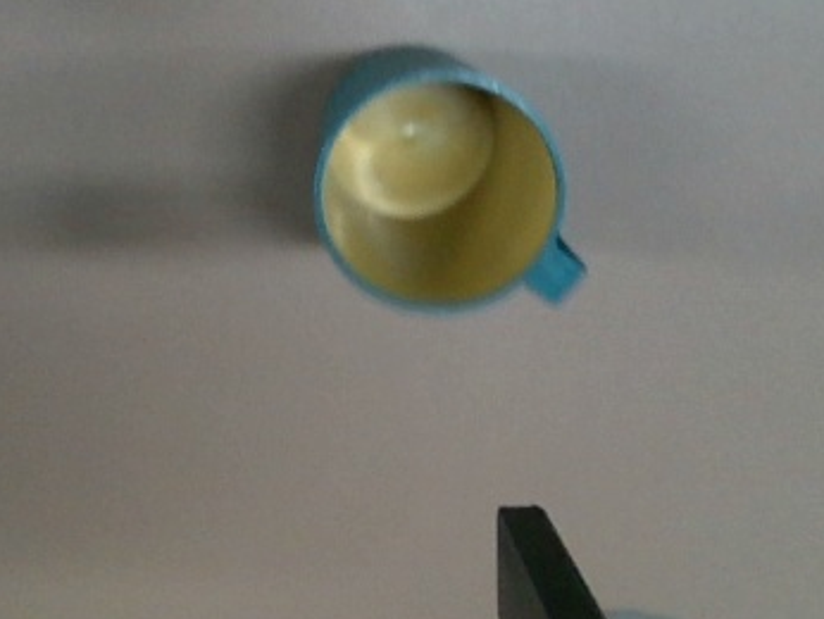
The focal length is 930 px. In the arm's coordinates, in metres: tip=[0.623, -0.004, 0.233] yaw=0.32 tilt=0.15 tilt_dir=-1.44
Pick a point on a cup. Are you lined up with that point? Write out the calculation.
Cup: at (441, 184)
Spot straight below the gripper: (285, 182)
Error right in the picture ≈ 0.067 m
Error up in the picture ≈ -0.001 m
Picture right, in the arm's axes = (cos(yaw), sin(yaw)) = (cos(0.32), sin(0.32)) = (0.949, 0.315)
Picture up, in the arm's axes = (-sin(yaw), cos(yaw)) = (-0.315, 0.949)
Move = error right · picture right + error up · picture up = 0.067 · (0.949, 0.315) + (-0.001) · (-0.315, 0.949) = (0.064, 0.020) m
Target = tip + move = (0.623, -0.004) + (0.064, 0.020) = (0.687, 0.016) m
Distance to move = √(0.064² + 0.020²) = 0.067 m
Lined up (within 0.02 m)? 0.067 ≥ 0.02, so no
